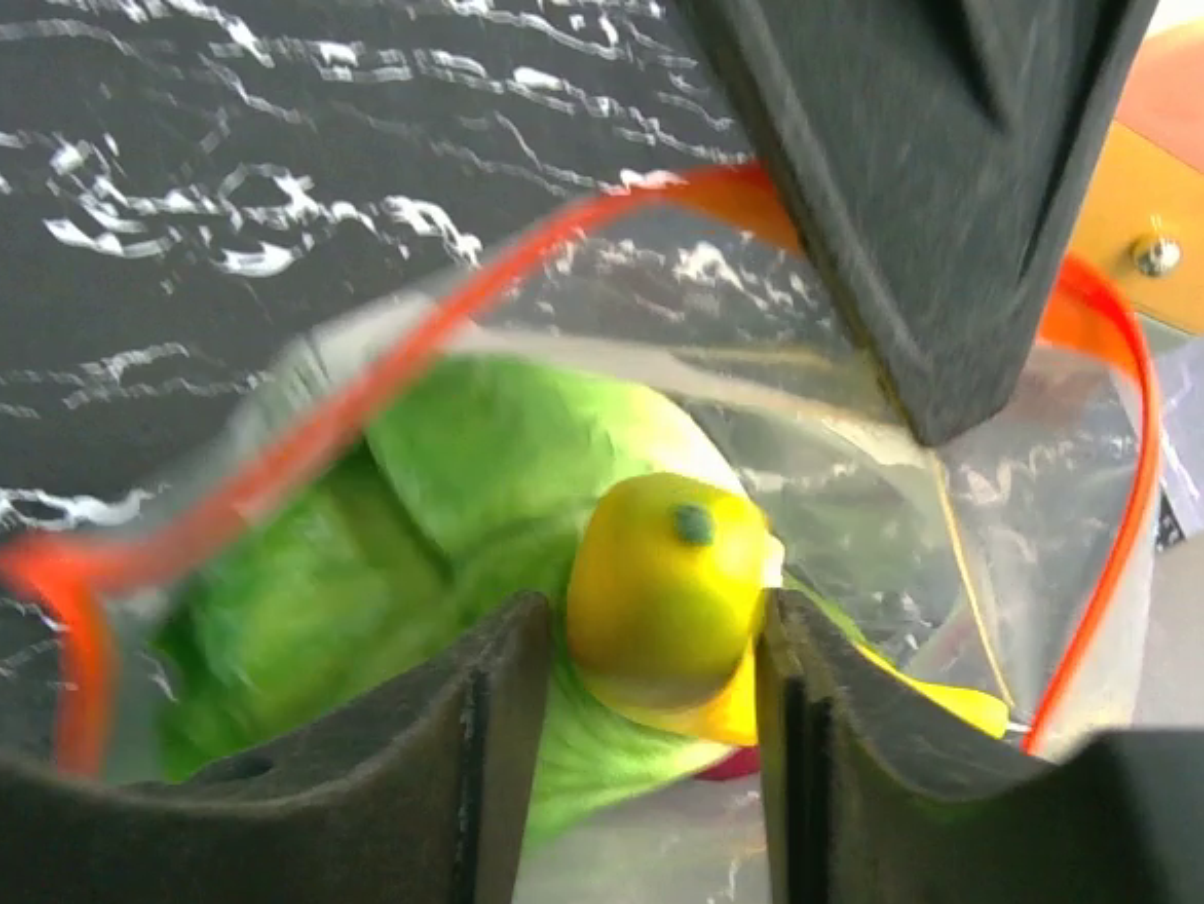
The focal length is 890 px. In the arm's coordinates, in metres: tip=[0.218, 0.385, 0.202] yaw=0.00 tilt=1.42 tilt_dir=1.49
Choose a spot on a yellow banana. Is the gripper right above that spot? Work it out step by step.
Yellow banana: pixel (666, 594)
Going straight down, the gripper lands at: (650, 604)
Offset right in the image ≈ -0.007 m
Offset up in the image ≈ -0.007 m
Image right, in the arm's axes = (cos(yaw), sin(yaw)) = (cos(0.00), sin(0.00)) = (1.000, 0.000)
Image up, in the arm's axes = (-sin(yaw), cos(yaw)) = (0.000, 1.000)
Move = offset right × image right + offset up × image up = -0.007 × (1.000, 0.000) + (-0.007) × (0.000, 1.000) = (-0.007, -0.007) m
Target = tip + move = (0.218, 0.385) + (-0.007, -0.007) = (0.211, 0.378) m
Length of the move = √((-0.007)² + (-0.007)²) = 0.010 m
Lined up (within 0.02 m)? 0.010 < 0.02, so yes
